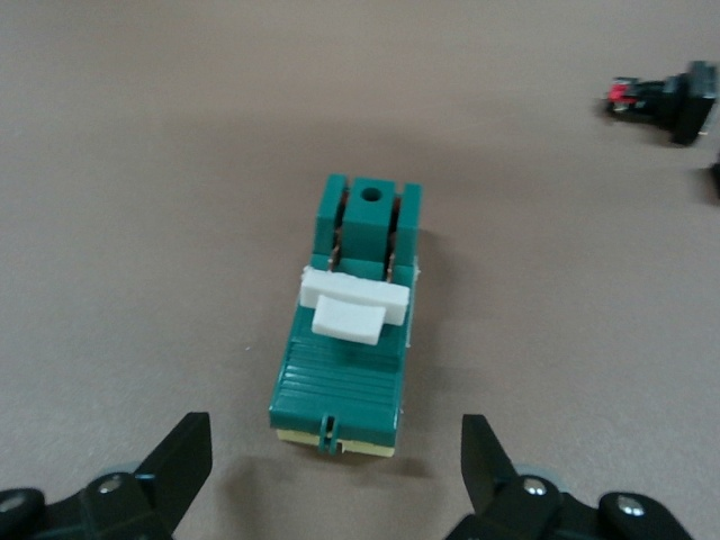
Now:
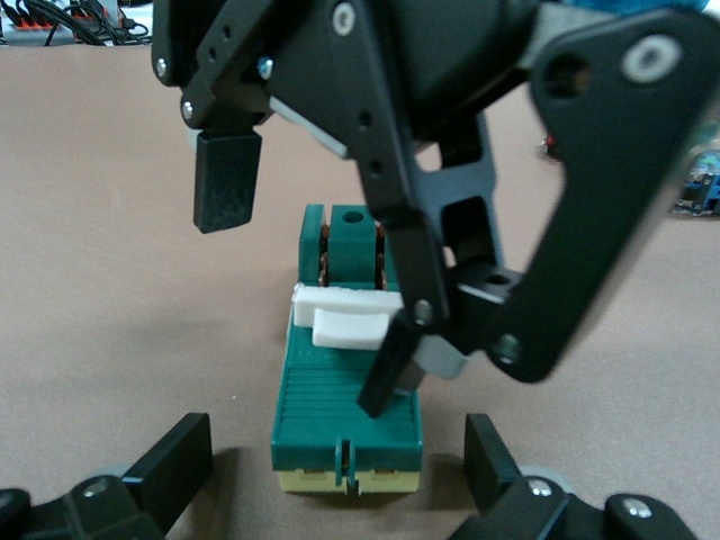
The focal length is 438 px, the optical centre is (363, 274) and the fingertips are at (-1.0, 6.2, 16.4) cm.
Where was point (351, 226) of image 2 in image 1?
[367, 205]
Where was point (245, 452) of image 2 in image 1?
[252, 400]
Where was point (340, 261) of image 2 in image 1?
[352, 239]
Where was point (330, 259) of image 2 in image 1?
[343, 235]
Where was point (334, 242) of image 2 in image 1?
[349, 221]
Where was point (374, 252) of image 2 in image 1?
[386, 234]
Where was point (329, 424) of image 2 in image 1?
[319, 399]
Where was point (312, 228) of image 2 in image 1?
[329, 203]
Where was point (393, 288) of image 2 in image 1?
[398, 273]
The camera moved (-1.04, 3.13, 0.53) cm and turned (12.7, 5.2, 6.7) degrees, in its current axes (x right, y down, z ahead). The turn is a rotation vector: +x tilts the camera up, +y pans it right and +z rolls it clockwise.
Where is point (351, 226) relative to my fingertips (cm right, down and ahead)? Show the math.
Same point in image 1: (367, 205)
Lens distortion: small
Corrected for the turn = (367, 205) rotated by (-12.7, -5.2, -6.7) degrees = (325, 305)
Disparity in y = 305 - 226 = 79 px
Pixels from centre = 305 - 274 = 31 px
Depth = (focal length * move down - pixels from centre * move ahead) / disparity = (438 * 3.13 - 31 * 0.53) / 79 = (1370.94 - 16.43) / 79 = 1354.51 / 79 = 17.1 cm
Right of the camera = (x - centre x) * depth / focal length = (351 - 363) * 17.1 / 438 = -0.5 cm
Down from the camera = (y - centre y) * depth / focal length = (226 - 274) * 17.1 / 438 = -1.9 cm
Offset = (right, down, depth) - fingertips = (-0.5, -1.9, 17.1) - (-1.0, 6.2, 16.4) = (0.5, -8.1, 0.7) cm
Is that point where the fingertips would close? no
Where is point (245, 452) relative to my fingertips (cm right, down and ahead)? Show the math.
Same point in image 1: (252, 400)
Lens distortion: small
Corrected for the turn = (252, 400) rotated by (-12.7, -5.2, -6.7) degrees = (219, 536)
Disparity in y = 536 - 452 = 84 px
Pixels from centre = 536 - 274 = 262 px
Depth = (focal length * move down - pixels from centre * move ahead) / disparity = (438 * 3.13 - 262 * 0.53) / 84 = (1370.94 - 138.86) / 84 = 1232.08 / 84 = 14.7 cm
Right of the camera = (x - centre x) * depth / focal length = (245 - 363) * 14.7 / 438 = -4.0 cm
Down from the camera = (y - centre y) * depth / focal length = (452 - 274) * 14.7 / 438 = 6.0 cm
Offset = (right, down, depth) - fingertips = (-4.0, 6.0, 14.7) - (-1.0, 6.2, 16.4) = (-3.0, -0.2, -1.7) cm
Is that point where the fingertips would close? maybe
